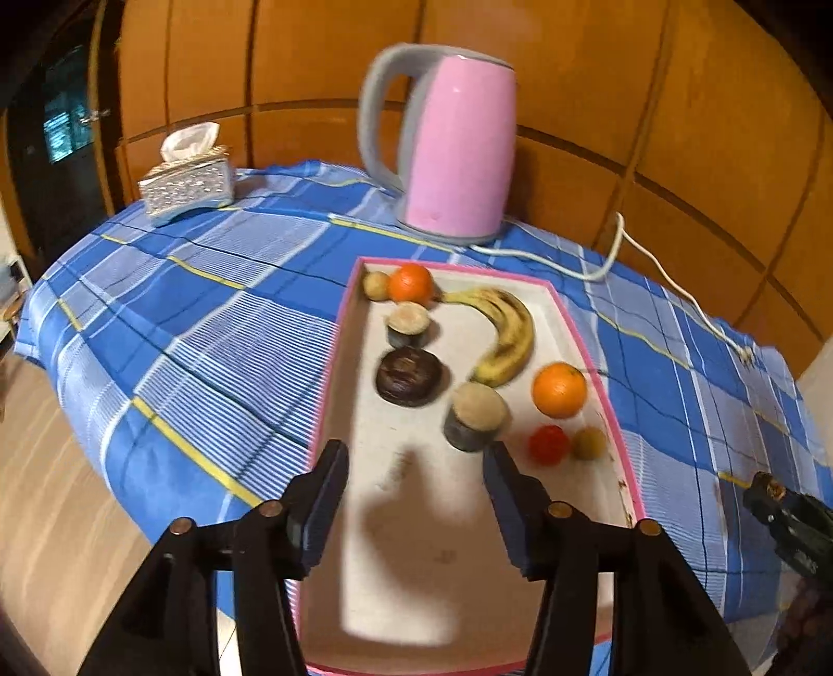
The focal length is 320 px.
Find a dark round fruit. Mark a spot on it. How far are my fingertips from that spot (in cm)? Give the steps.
Where the fingertips would meet: pixel (413, 445), depth ≈ 13.1 cm
Dark round fruit: pixel (409, 374), depth ≈ 19.7 cm
Ahead = object depth - fingertip depth = 19.7 - 13.1 = 6.6 cm
Right of the fingertips ≈ -0.3 cm
Down from the fingertips ≈ -2.7 cm
Total distance = sqrt(ahead^2 + right^2 + down^2) = sqrt(6.6^2 + (-0.3)^2 + (-2.7)^2) = 7.1 cm
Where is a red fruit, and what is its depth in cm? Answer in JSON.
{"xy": [547, 444], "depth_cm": 17.7}
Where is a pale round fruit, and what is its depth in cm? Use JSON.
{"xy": [374, 282], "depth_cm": 26.5}
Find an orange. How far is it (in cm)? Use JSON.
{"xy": [559, 386], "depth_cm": 19.7}
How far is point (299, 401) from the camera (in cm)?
20.2
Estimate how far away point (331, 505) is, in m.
0.09
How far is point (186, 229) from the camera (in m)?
0.37
